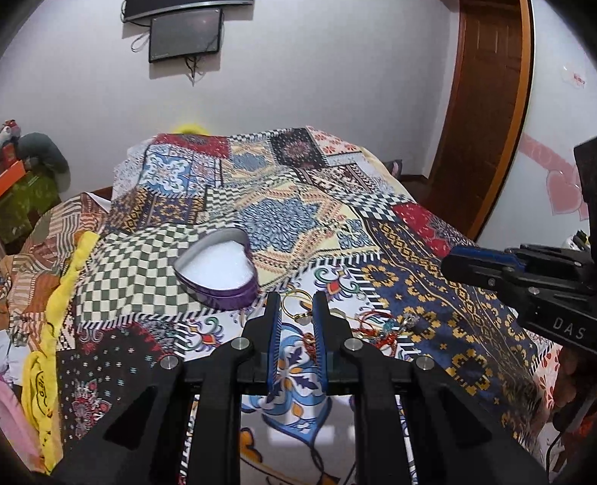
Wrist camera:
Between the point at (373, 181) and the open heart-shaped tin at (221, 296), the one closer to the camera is the open heart-shaped tin at (221, 296).
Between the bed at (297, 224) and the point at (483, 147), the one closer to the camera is the bed at (297, 224).
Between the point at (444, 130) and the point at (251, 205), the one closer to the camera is the point at (251, 205).
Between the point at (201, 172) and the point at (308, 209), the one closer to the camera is the point at (308, 209).
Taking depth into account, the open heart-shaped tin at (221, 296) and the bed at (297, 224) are 6.4 inches apart.
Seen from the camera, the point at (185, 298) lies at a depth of 9.9 inches.
